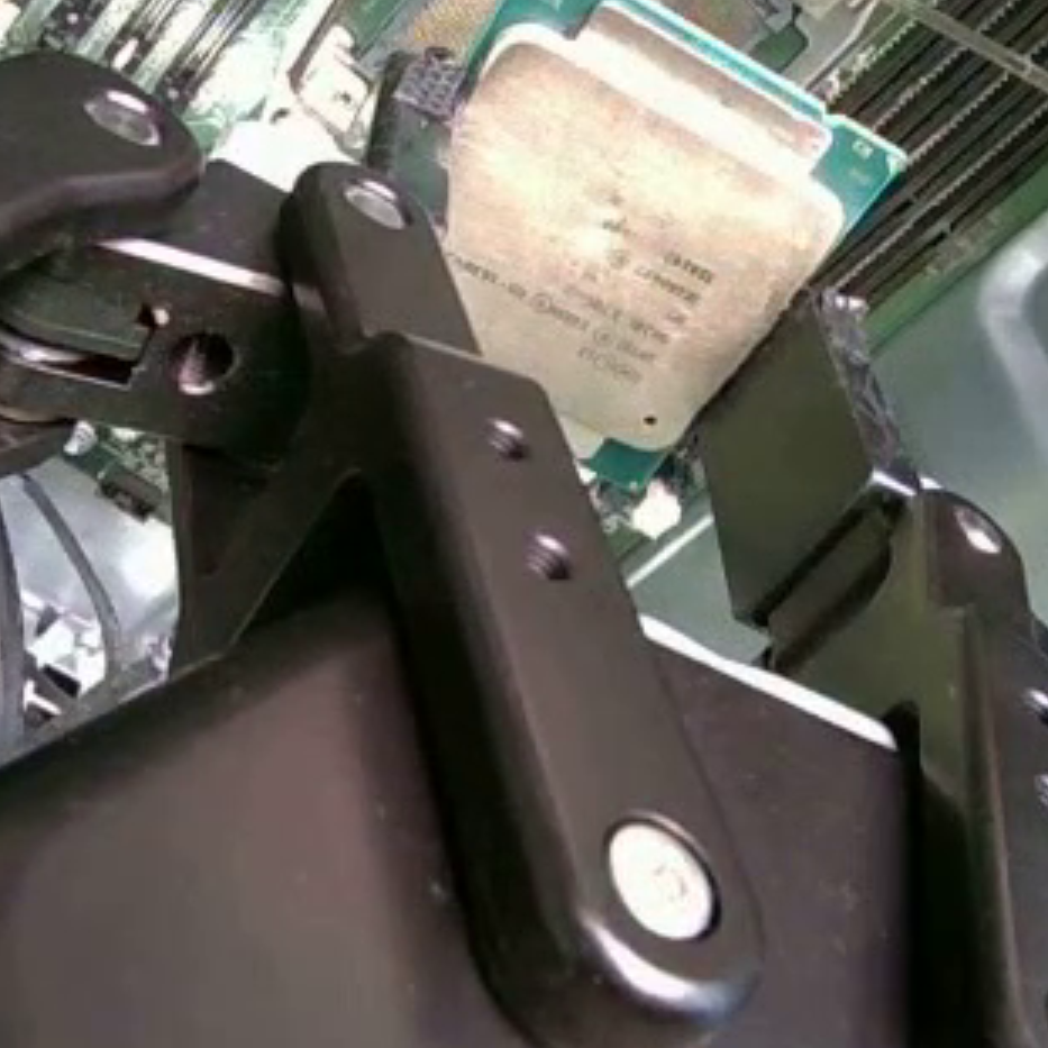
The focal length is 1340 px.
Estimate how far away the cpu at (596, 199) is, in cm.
15.2
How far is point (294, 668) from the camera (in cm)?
7.5
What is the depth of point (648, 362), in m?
0.16
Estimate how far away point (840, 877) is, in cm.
8.3
